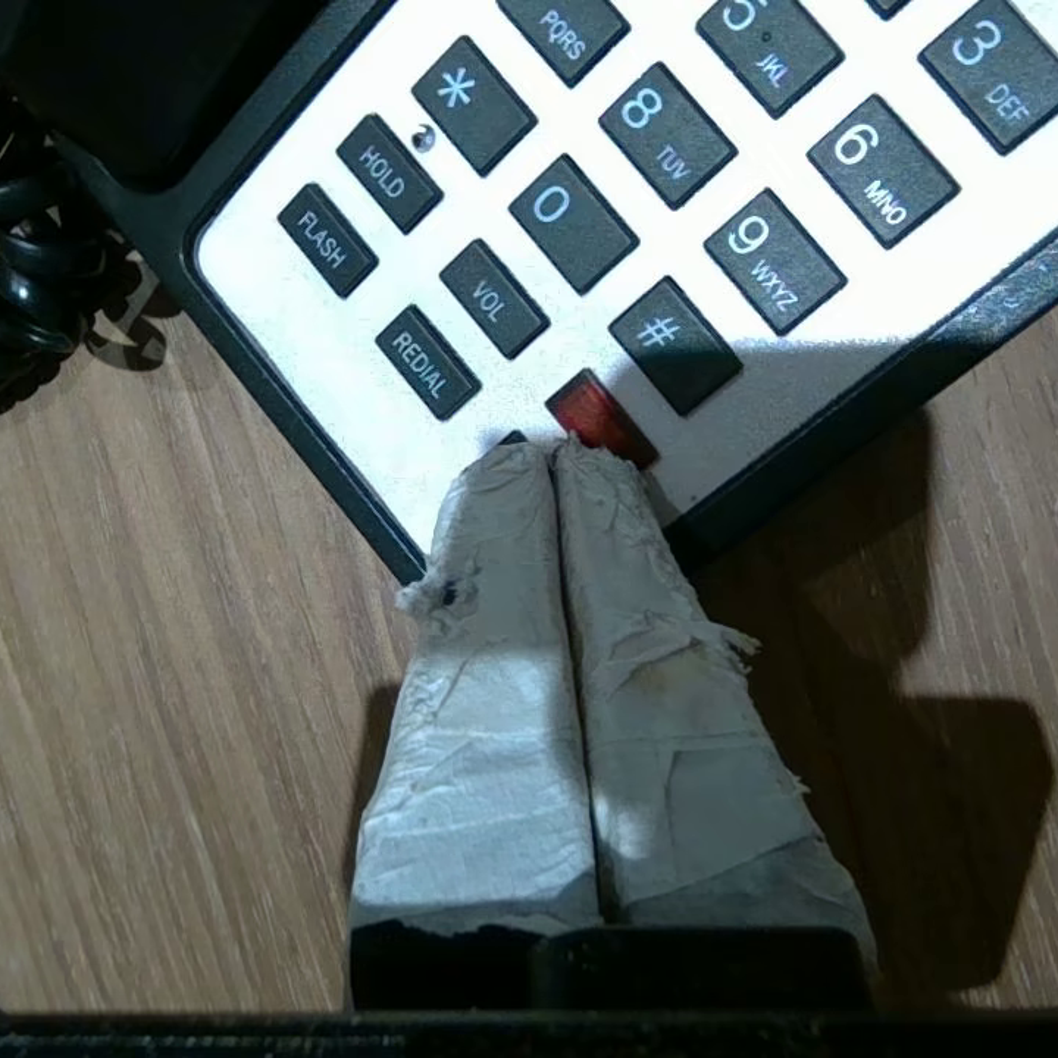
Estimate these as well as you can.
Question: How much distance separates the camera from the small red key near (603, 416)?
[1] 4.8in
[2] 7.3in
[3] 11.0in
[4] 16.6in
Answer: 1

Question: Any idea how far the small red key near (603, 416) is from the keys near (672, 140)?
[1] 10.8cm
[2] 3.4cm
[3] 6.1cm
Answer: 2

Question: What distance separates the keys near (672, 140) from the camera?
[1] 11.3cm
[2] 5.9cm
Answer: 1

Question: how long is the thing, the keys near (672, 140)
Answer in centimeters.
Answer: 1.5cm

